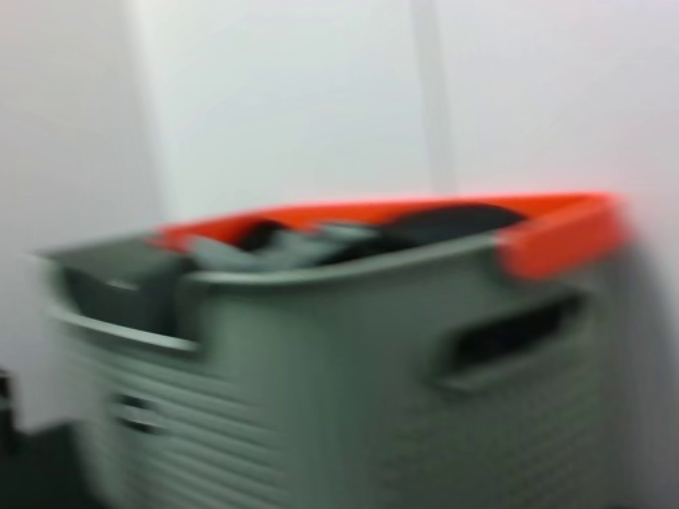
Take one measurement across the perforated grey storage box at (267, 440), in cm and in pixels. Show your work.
Physical span ~ 33.8 cm
Opposite edges: (79, 444), (604, 433)
Apparent span = sqrt((604 - 79)**2 + (444 - 433)**2) = 525 px
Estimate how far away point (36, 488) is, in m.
0.68
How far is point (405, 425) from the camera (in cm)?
36.5
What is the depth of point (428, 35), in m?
0.56
